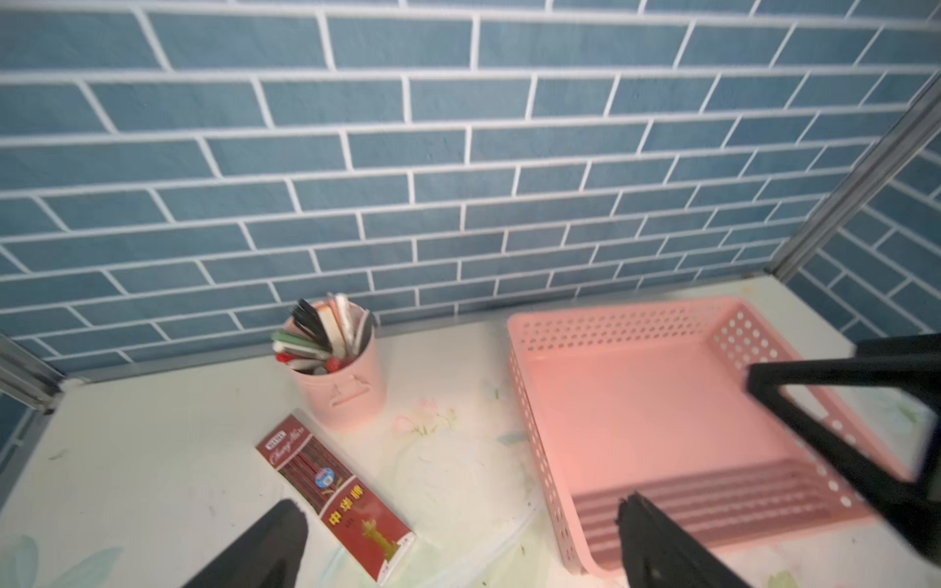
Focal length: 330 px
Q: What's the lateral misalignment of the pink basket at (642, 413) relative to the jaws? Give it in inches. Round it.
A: 9 in right.
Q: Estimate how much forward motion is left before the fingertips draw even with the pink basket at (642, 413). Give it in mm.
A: 262 mm.
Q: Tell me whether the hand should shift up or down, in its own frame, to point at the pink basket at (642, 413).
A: Down.
